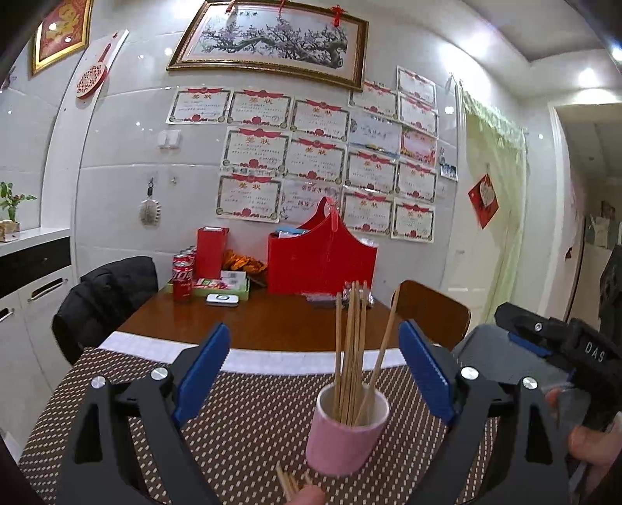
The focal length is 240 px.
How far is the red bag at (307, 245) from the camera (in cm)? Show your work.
Real size: about 37.2 cm
Endpoints: (268, 245), (367, 245)
Apparent size = 367 - 268 = 99 px
Depth = focal length * real size / apparent size = 240 * 37.2 / 99 = 90.2 cm
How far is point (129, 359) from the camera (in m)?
0.324
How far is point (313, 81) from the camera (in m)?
0.899
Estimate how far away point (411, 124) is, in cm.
104.5
